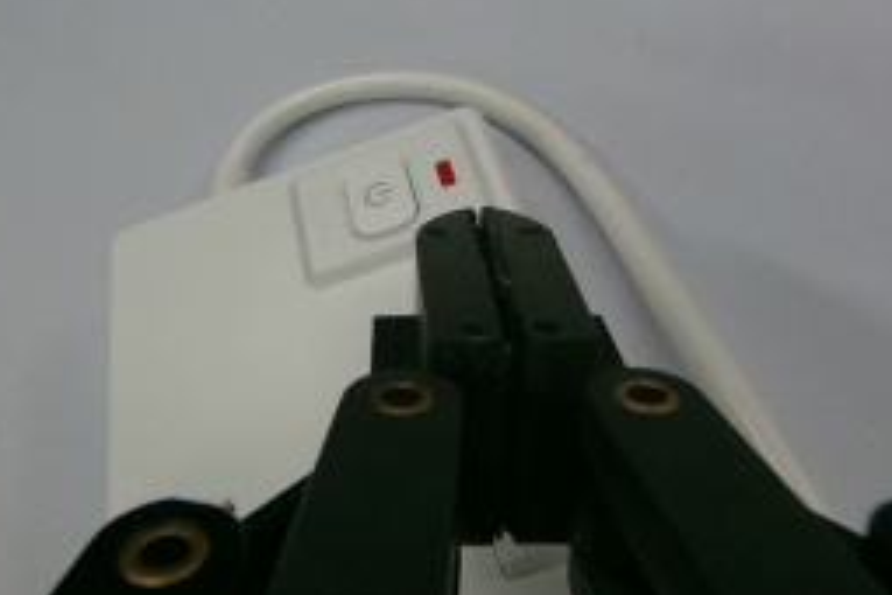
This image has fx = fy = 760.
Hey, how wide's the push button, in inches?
roughly 0.5 in
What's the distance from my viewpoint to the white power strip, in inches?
Somewhere near 5.8 in.
